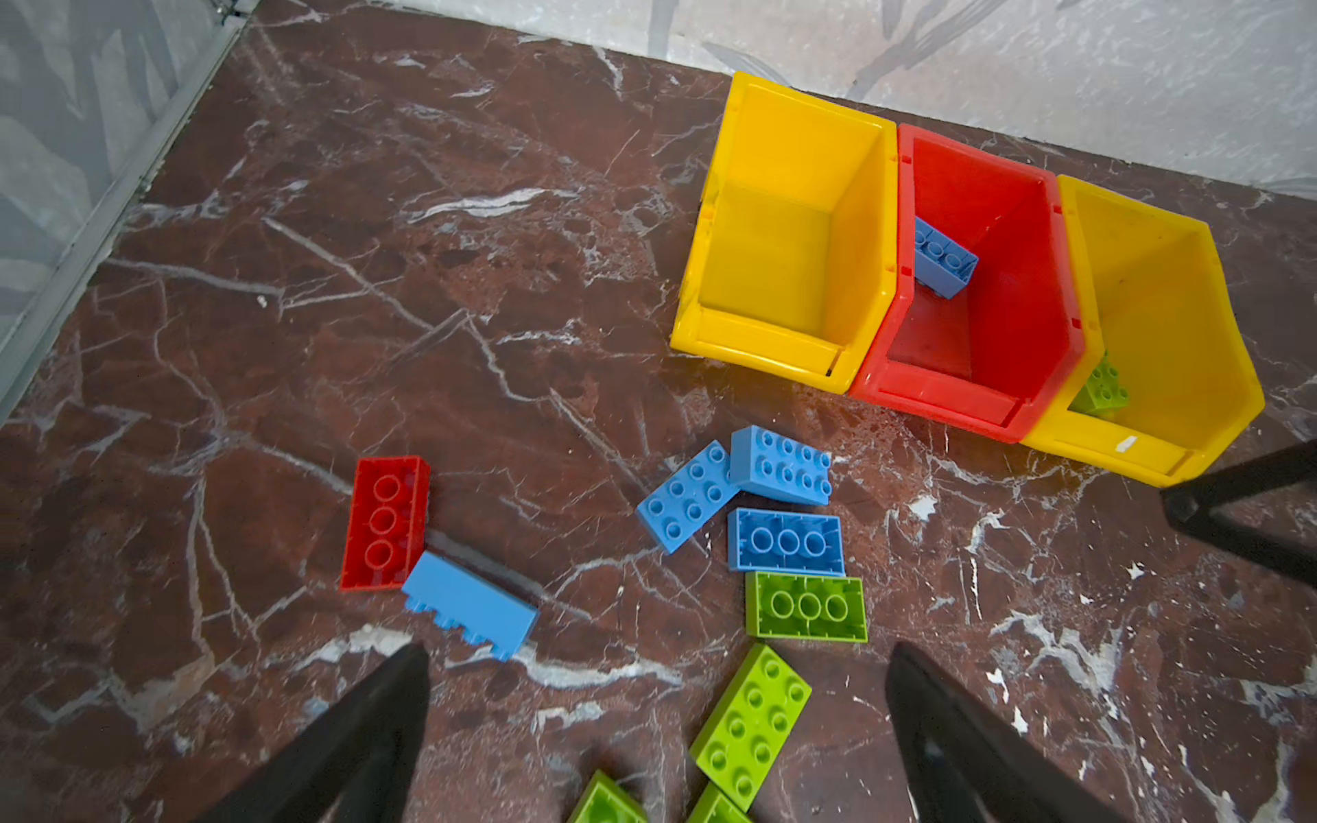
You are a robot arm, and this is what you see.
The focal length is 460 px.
If you could just squeeze the yellow bin seen at (x=789, y=287) through an opening, would the green brick seen at (x=752, y=721) make it through that same opening?

Yes.

In the picture, is moving to the blue lego seen at (x=441, y=590) from the centre a move away from or towards the right edge?

Away from.

Would pulling the blue lego seen at (x=441, y=590) toward the green brick seen at (x=752, y=721) mean dragging it to the right in the image?

Yes.

Which word should go in the gap of 'in real life, the yellow bin seen at (x=789, y=287) is ___ than the blue lego seen at (x=441, y=590)', smaller or bigger?

Bigger.

